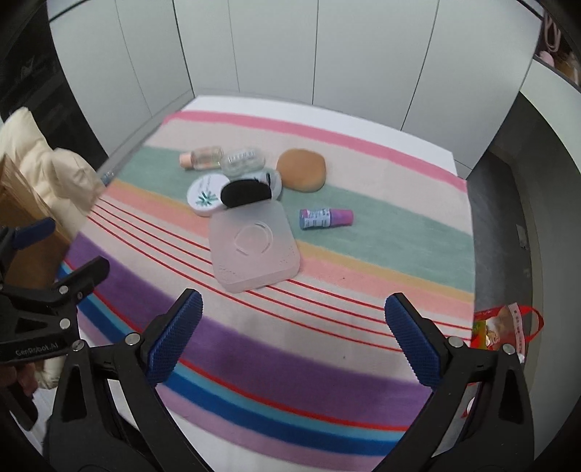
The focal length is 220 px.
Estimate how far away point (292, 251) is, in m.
0.20
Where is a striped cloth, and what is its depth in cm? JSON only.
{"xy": [293, 374], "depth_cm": 16.7}
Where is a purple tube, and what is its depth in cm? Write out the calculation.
Location: (325, 217)
Opposite edges: (299, 219), (353, 218)
Apparent size = sqrt((353 - 299)^2 + (219 - 218)^2) = 54 px
Actual size: about 5.9 cm
Distance = focal length * actual size / apparent size = 220 * 5.9 / 54 = 24.0 cm
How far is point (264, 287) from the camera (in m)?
0.21
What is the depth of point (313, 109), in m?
0.36
